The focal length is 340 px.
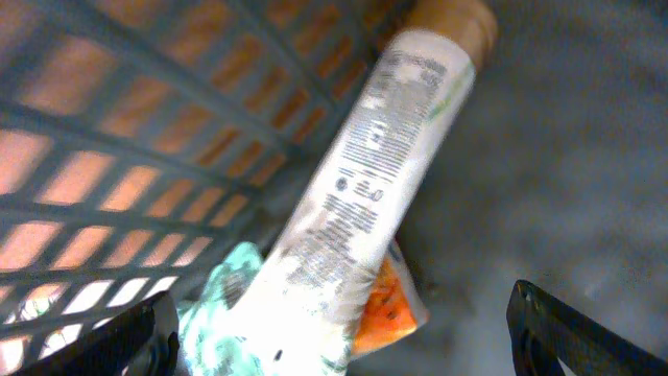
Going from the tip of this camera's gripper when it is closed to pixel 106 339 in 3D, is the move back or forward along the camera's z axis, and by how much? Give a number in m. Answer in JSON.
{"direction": "back", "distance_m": 0.028}

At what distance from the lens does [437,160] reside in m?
0.202

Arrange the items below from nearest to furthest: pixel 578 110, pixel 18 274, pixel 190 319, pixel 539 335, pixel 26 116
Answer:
pixel 539 335, pixel 26 116, pixel 18 274, pixel 578 110, pixel 190 319

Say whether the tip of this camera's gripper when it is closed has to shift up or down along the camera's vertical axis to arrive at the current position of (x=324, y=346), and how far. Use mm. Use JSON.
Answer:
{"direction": "down", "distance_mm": 39}

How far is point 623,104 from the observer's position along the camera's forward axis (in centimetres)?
17.7

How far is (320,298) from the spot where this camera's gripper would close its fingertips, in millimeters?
65

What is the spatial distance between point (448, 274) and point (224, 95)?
0.489 feet

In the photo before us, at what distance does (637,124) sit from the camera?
0.174 metres

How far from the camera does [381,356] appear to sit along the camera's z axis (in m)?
0.193

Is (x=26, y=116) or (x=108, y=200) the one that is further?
(x=108, y=200)

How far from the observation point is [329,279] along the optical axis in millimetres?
158

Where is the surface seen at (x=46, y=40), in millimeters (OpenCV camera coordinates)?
(-79, -41, 92)

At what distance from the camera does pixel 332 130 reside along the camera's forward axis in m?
0.214

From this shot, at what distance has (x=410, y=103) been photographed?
0.154 metres

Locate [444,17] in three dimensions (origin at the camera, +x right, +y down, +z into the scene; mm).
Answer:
(51, -81, 159)

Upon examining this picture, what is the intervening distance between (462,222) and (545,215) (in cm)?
4.2

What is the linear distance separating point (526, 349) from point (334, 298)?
0.299ft

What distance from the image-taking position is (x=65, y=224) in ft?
0.447

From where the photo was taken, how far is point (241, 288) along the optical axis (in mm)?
193

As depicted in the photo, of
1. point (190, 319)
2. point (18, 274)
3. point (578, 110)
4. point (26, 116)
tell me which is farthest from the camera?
point (190, 319)

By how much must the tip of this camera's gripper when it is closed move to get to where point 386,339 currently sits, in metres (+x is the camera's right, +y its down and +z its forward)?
(0.025, 0.038, 0.065)

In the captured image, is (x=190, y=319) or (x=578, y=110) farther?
(x=190, y=319)

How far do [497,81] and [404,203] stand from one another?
0.347 feet

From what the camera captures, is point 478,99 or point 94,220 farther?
point 478,99

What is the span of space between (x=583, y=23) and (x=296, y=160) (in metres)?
0.180

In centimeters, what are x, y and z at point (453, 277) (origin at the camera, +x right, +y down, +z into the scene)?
(6.6, 5.0, 19.0)

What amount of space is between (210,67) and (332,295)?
0.359 ft
